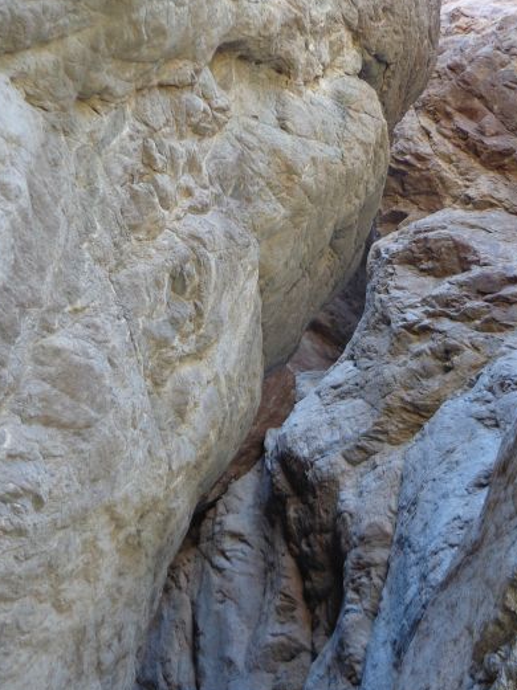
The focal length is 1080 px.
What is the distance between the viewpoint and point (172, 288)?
6.67 meters

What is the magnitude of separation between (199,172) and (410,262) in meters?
5.90

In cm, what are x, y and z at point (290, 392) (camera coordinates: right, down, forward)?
(42, 62, 1383)

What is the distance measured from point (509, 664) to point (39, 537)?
2.39 m

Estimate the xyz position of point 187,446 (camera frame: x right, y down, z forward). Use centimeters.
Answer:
(-46, 66, 700)

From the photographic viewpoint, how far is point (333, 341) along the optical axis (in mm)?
15217

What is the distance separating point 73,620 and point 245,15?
4114 millimetres

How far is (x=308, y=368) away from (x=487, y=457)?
648 centimetres

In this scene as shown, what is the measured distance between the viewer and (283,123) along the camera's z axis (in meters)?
8.21

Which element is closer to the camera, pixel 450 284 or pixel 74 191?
pixel 74 191

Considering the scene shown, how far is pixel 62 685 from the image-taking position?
5.98 metres

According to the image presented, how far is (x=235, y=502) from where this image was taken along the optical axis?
1217 centimetres

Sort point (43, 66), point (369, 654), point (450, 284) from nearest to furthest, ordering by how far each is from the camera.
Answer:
1. point (43, 66)
2. point (369, 654)
3. point (450, 284)

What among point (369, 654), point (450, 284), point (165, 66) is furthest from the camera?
point (450, 284)

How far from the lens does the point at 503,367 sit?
30.7ft

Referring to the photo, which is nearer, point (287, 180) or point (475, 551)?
point (475, 551)

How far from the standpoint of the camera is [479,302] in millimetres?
11350

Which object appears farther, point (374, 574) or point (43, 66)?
point (374, 574)

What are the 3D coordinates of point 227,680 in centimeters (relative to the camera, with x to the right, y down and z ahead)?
(-30, 331, 1060)

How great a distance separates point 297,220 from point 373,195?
1708 millimetres

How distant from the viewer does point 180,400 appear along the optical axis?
22.6ft

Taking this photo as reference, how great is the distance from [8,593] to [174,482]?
1746mm

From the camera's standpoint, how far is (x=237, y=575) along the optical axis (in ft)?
37.7
